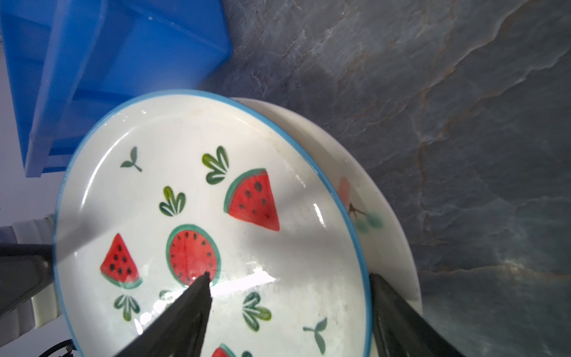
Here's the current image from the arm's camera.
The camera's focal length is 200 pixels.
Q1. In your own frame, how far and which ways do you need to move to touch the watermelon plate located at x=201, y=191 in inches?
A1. 2.0 inches left, 0.9 inches up, 1.7 inches forward.

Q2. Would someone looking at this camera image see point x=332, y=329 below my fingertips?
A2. Yes.

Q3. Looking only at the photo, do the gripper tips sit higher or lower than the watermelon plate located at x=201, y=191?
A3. Lower.

